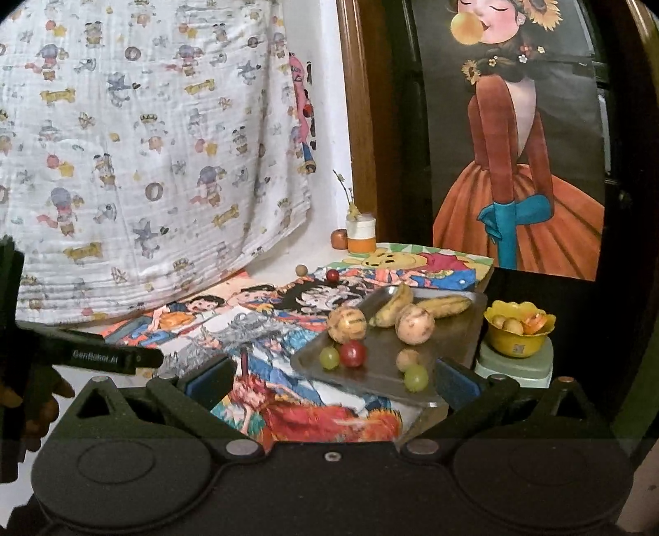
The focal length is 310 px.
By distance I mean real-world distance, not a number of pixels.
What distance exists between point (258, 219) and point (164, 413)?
669mm

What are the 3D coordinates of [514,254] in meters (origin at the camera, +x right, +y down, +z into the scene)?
(0.581, -0.096, 0.869)

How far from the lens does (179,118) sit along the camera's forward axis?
1.569ft

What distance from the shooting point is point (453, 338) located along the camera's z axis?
38.7cm

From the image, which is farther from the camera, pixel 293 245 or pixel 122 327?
pixel 293 245

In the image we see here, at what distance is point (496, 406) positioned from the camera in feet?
0.227

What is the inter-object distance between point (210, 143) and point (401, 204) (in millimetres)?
664

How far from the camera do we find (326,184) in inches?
35.42

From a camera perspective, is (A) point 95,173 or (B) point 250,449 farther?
(A) point 95,173

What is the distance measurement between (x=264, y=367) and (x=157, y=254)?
0.319 meters

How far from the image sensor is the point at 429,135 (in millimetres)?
903

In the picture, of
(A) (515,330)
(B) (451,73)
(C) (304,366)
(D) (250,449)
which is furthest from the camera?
(B) (451,73)

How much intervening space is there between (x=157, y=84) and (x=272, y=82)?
316 millimetres

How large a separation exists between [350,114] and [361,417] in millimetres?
830

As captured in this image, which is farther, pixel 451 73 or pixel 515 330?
pixel 451 73

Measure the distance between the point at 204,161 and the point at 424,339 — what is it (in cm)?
51.3

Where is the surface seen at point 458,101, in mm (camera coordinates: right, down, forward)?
(400, -583, 801)

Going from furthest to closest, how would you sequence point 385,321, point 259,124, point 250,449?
point 259,124 → point 385,321 → point 250,449

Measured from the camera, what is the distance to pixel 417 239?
41.81 inches

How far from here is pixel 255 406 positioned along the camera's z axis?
300 millimetres

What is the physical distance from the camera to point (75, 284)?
1.269 ft

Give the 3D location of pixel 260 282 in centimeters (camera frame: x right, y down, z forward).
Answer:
(-16.3, -0.4, 68.2)

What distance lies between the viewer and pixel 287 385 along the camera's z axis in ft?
1.100
